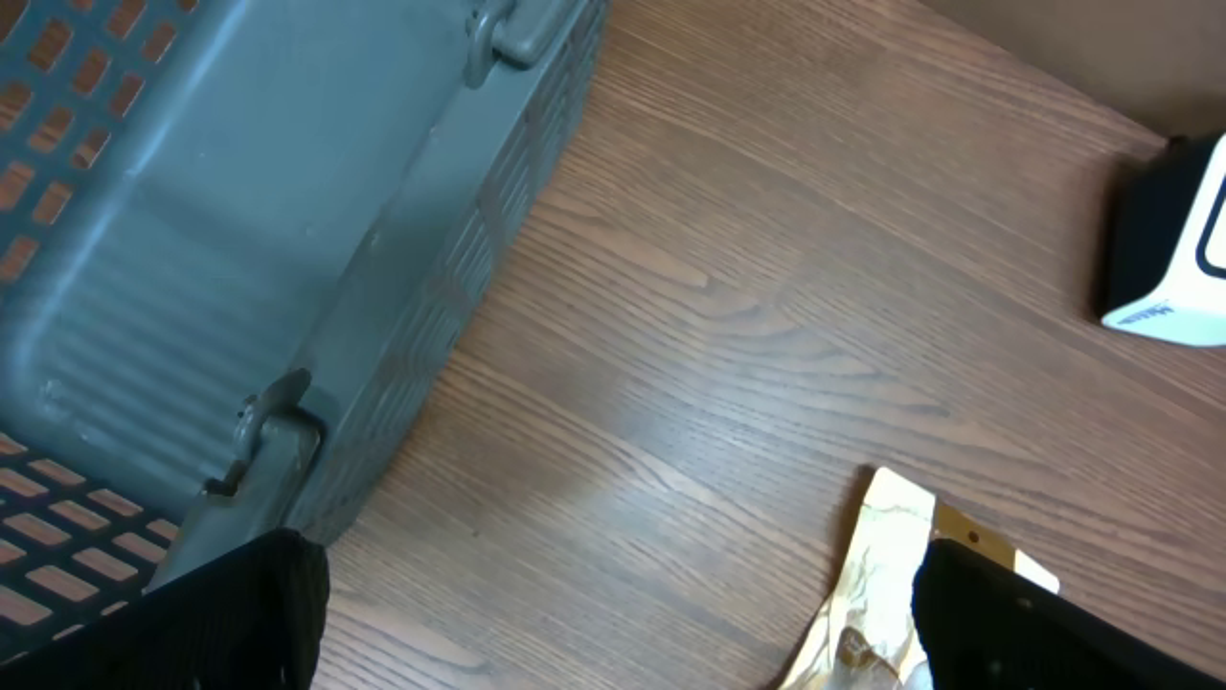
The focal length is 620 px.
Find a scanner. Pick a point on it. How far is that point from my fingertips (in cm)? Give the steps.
Where the fingertips would meet: at (609, 567), depth ≈ 9.5 cm
Scanner: at (1179, 250), depth ≈ 37.0 cm
Forward = object depth - fingertip depth = 37.0 - 9.5 = 27.5 cm
Right of the fingertips ≈ 33.9 cm
Down from the fingertips ≈ -9.2 cm
Total distance = sqrt(forward^2 + right^2 + down^2) = sqrt(27.5^2 + 33.9^2 + (-9.2)^2) = 44.6 cm
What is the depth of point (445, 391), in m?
0.401
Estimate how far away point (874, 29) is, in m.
0.443
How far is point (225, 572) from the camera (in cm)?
7.7
